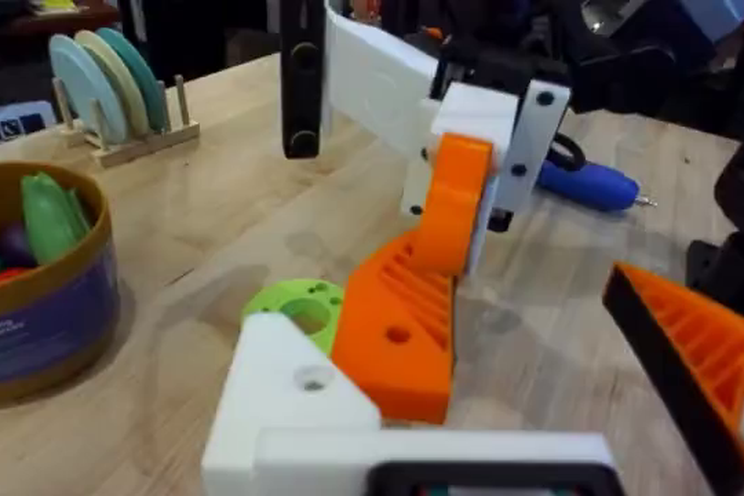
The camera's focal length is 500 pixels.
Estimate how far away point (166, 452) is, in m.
0.292
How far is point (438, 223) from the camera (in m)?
0.178
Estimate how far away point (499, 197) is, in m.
0.266
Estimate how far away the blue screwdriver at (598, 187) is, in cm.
56.0
